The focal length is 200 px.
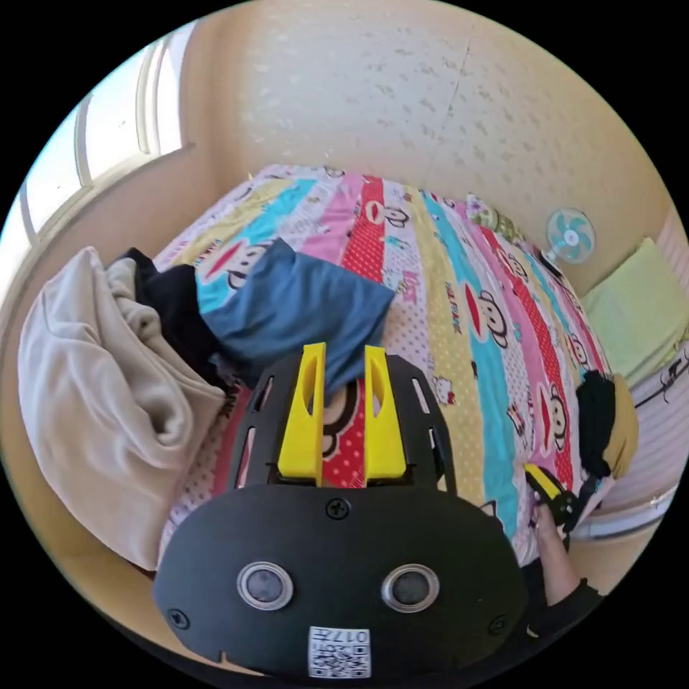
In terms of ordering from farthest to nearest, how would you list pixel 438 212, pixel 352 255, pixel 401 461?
pixel 438 212
pixel 352 255
pixel 401 461

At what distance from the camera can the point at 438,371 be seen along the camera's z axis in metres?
0.404

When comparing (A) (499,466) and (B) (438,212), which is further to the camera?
(B) (438,212)

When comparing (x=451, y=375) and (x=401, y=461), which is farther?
(x=451, y=375)

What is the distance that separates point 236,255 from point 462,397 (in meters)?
0.665

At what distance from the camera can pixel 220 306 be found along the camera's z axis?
39.1 centimetres

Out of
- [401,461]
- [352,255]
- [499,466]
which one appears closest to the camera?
[401,461]

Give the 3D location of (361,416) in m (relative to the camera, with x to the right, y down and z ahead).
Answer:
(0.023, 0.112, 0.342)

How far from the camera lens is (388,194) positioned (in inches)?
32.57

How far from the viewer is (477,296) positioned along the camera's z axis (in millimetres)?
551

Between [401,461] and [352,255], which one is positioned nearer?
[401,461]

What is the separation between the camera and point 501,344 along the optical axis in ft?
1.575

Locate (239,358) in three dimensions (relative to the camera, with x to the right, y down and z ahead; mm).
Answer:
(-188, 11, 321)

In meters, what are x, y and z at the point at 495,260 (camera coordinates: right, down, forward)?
(0.682, -0.424, 0.732)

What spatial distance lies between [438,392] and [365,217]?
0.660 meters

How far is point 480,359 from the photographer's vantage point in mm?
439

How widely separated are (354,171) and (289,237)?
89.9 centimetres

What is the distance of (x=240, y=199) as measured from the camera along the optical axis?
64.0 cm

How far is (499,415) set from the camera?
0.373 metres

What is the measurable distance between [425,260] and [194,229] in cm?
80.3

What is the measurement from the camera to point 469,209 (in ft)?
3.013

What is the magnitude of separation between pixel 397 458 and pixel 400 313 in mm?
430

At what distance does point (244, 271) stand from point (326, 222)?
1.135 ft
